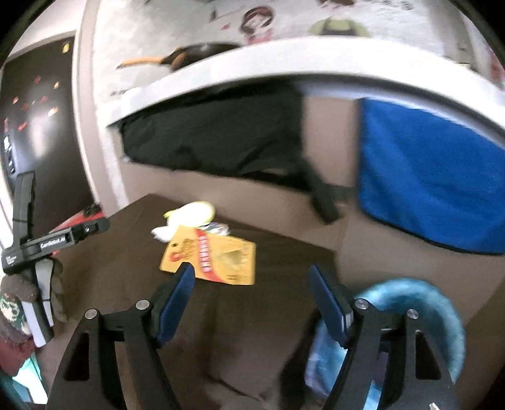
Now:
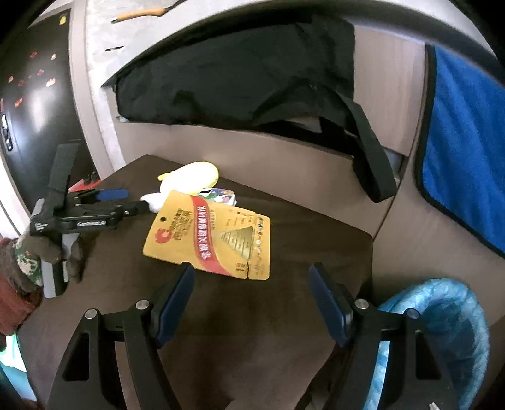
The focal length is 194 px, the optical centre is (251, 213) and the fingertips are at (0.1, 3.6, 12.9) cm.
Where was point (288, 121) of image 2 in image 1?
[262, 171]
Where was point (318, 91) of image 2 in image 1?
[281, 149]
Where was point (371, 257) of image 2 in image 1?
[334, 267]
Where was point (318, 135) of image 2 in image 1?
[284, 179]
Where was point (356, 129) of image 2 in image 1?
[305, 175]
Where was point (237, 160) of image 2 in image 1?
[226, 200]
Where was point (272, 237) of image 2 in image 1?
[257, 256]
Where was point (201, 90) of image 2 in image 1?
[198, 145]
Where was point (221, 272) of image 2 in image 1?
[218, 280]
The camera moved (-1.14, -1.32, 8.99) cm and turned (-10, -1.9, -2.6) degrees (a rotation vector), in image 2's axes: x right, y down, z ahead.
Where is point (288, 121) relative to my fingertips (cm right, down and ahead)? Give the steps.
In image 1: (262, 171)
Lens distortion: too large to triangulate
Depth: about 22.1 cm
Right of the camera: about 4.7 cm
Down from the camera: about -11.5 cm
Offset = (right, down, depth) - fingertips = (4.7, -11.5, 22.1) - (0.1, 3.6, 12.9) = (4.6, -15.1, 9.2) cm
Would closing now pinch that exact spot? no
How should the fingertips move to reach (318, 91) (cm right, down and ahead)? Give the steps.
In image 1: (281, 149)
Lens distortion: too large to triangulate
Depth: about 16.1 cm
Right of the camera: about 6.9 cm
Down from the camera: about -12.4 cm
Offset = (right, down, depth) - fingertips = (6.9, -12.4, 16.1) - (0.1, 3.6, 12.9) = (6.8, -16.0, 3.2) cm
Would closing now pinch that exact spot? no
